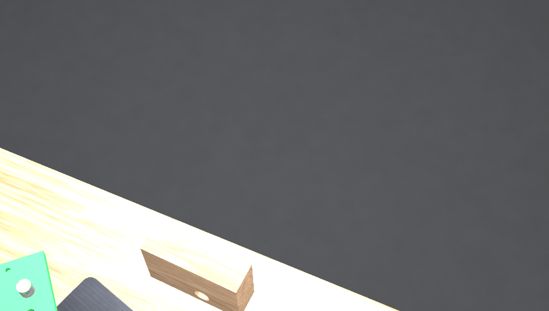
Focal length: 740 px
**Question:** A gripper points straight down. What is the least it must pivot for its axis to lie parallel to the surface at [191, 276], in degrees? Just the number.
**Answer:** 0

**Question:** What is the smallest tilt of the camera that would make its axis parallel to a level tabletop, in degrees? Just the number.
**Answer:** 58

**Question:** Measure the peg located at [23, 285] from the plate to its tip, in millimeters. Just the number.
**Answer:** 16

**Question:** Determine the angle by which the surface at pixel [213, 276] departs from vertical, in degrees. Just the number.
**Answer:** 90

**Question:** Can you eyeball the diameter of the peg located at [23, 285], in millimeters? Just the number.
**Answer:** 17

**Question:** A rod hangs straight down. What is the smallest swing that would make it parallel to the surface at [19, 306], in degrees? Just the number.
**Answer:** 90

